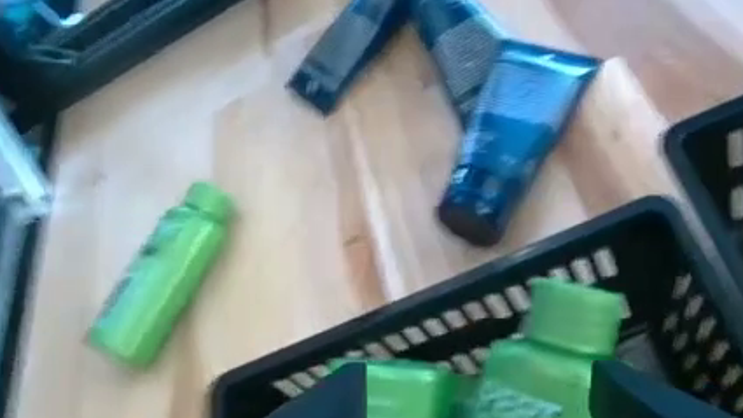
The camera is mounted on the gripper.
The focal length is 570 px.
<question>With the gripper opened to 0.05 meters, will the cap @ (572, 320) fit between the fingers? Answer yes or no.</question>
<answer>yes</answer>
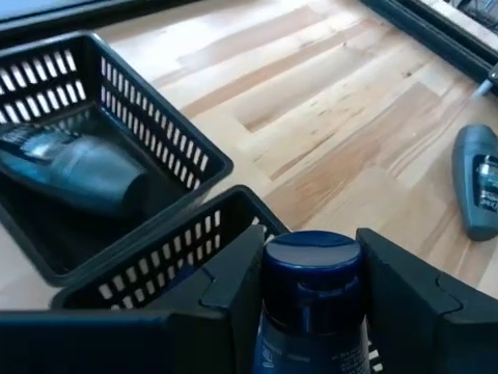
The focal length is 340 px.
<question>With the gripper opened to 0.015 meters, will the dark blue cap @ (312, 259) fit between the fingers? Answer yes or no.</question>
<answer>no</answer>
